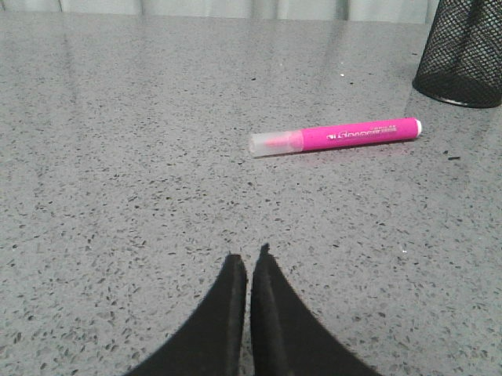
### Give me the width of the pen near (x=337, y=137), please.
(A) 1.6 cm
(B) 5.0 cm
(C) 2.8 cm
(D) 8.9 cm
(A) 1.6 cm

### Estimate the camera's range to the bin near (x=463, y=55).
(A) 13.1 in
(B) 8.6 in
(A) 13.1 in

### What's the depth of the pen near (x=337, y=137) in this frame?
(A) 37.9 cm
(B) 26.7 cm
(B) 26.7 cm

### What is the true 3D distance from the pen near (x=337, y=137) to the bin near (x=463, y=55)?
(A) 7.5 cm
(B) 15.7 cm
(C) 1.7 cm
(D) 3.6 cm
(B) 15.7 cm

